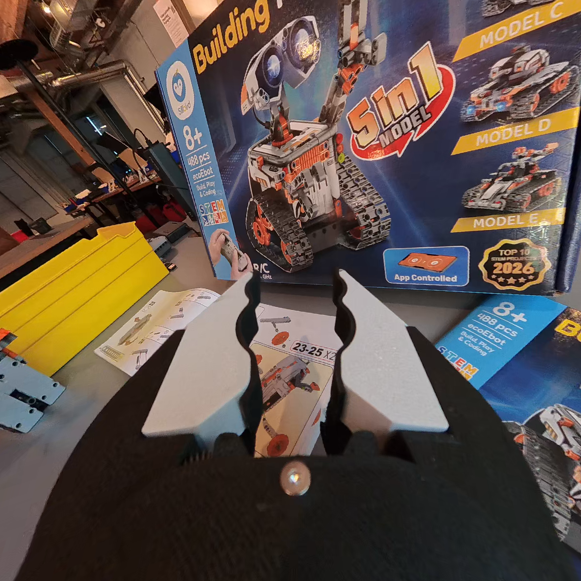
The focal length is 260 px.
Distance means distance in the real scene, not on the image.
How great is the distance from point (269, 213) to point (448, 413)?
0.21 metres

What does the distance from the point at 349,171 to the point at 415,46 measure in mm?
69

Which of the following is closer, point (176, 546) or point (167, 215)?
point (176, 546)

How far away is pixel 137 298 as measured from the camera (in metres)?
0.46

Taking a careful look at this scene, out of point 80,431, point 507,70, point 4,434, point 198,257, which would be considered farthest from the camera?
point 198,257

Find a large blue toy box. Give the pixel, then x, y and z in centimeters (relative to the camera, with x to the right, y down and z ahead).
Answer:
(394, 133), at (6.3, -9.4, 15.8)

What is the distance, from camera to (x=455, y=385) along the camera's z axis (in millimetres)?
70

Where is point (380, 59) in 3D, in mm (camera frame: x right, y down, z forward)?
(51, -131, 150)

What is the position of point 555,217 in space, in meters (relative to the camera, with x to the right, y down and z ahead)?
(0.132, -0.036, 0.127)

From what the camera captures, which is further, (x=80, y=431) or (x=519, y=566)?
(x=80, y=431)

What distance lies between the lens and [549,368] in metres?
0.13

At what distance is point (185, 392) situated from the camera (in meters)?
0.07

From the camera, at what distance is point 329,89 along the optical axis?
0.17 meters

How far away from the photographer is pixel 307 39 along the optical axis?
6.73 inches

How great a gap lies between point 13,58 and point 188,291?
3.37m

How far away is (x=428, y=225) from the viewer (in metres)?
0.16

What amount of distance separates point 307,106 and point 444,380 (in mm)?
193

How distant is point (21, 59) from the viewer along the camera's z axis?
2308mm

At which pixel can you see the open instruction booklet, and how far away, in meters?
[292, 347], 0.226 meters
